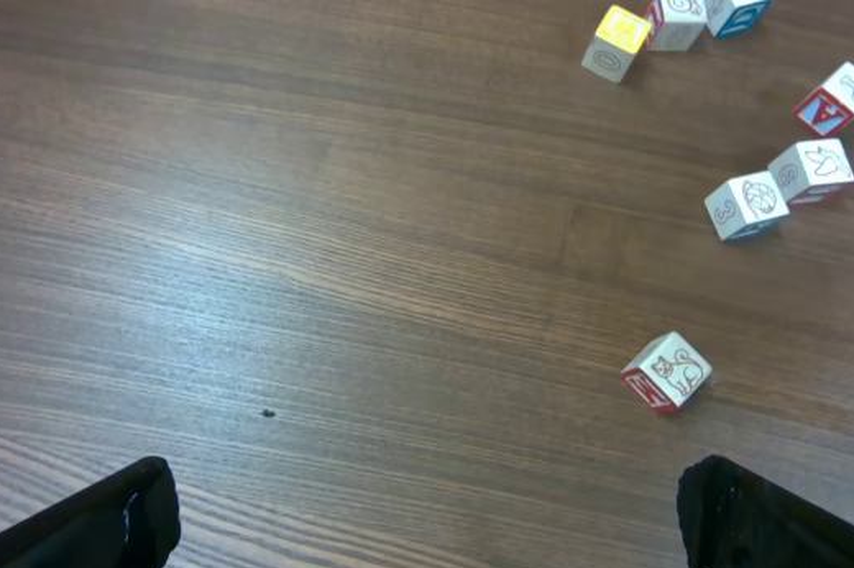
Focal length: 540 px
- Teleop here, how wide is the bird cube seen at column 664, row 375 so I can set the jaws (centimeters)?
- About 3.9 centimeters.
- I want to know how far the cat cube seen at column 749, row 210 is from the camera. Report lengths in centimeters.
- About 31.6 centimeters.
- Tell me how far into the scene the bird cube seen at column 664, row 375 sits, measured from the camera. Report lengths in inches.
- About 11.2 inches.
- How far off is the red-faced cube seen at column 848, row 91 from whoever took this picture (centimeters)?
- About 34.2 centimeters.
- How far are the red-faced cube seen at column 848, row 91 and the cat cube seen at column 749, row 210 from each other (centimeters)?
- About 11.9 centimeters.
